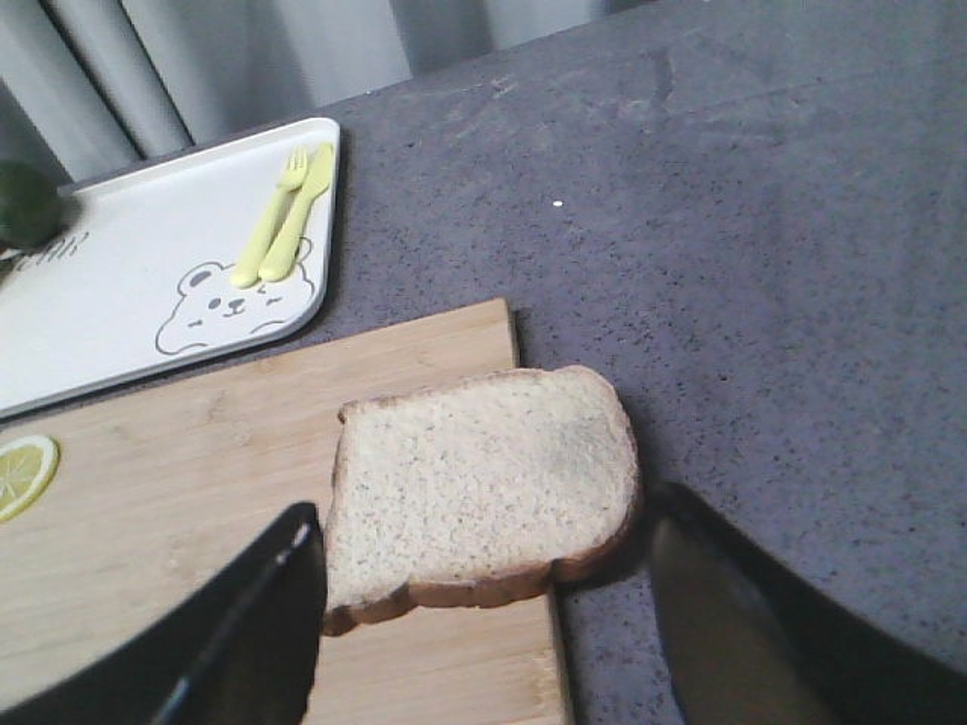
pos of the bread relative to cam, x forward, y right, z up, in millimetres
(313, 3, -61)

